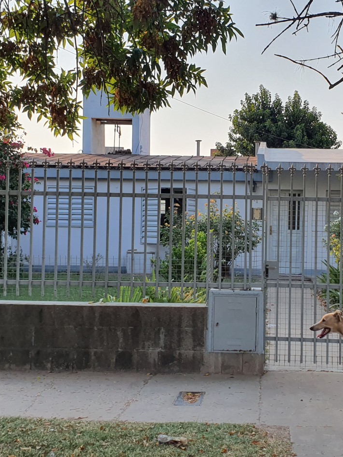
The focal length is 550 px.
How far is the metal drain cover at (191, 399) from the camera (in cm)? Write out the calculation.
Opposite edges: (173, 404), (204, 392)
True span ~ 31.0 cm
Apparent span = sqrt((204 - 173)**2 + (404 - 392)**2) = 33 px
Depth = focal length * true span / apparent span = 550 * 31.0 / 33 = 516.7 cm
